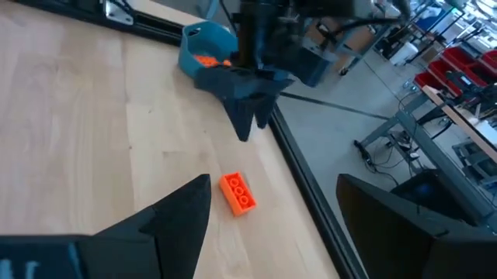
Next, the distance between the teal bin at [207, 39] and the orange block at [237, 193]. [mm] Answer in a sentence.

The 3D distance between the teal bin at [207, 39] and the orange block at [237, 193] comes to 389 millimetres.

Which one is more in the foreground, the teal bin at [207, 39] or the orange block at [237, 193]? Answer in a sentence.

Of the teal bin at [207, 39] and the orange block at [237, 193], the shallower in depth is the orange block.

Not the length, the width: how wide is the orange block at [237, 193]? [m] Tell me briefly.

The orange block at [237, 193] is approximately 0.039 metres in width.

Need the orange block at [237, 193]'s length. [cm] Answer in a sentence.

The overall length of the orange block at [237, 193] works out to 6.4 centimetres.

